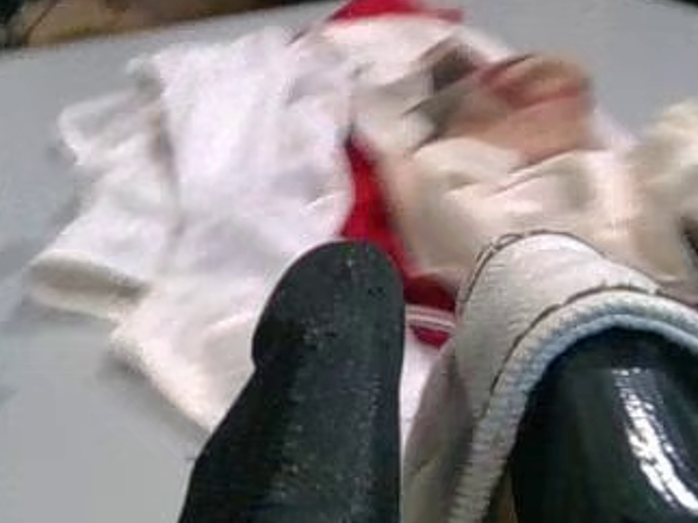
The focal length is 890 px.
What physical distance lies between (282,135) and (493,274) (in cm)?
44.0

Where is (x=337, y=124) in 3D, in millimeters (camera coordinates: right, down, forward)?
(-7, -80, 512)

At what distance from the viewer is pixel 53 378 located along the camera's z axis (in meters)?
0.404

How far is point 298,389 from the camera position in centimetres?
6.9

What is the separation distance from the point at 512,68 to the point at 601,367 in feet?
1.479

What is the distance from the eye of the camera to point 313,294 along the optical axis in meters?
0.081

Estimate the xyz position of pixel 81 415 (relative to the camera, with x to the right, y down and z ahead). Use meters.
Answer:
(-0.114, 0.065, 0.382)

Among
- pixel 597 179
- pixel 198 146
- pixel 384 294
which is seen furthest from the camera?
pixel 198 146

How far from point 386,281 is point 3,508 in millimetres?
304

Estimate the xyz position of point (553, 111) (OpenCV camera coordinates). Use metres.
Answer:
(0.107, -0.078, 0.455)

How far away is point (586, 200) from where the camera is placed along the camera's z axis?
0.397 m

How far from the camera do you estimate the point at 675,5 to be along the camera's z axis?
2.716 ft

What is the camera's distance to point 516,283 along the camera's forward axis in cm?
8.3

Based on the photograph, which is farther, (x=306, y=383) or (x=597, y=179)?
(x=597, y=179)

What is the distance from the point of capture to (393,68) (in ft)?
1.802

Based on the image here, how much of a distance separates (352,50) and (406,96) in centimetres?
8.1

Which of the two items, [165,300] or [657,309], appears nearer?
[657,309]

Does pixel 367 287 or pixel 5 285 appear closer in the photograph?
pixel 367 287

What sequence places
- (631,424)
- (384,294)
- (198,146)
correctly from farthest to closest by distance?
(198,146) → (384,294) → (631,424)

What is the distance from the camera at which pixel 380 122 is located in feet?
1.614

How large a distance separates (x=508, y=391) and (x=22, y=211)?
523mm

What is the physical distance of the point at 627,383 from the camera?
6.4 cm

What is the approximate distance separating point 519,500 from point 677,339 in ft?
0.060
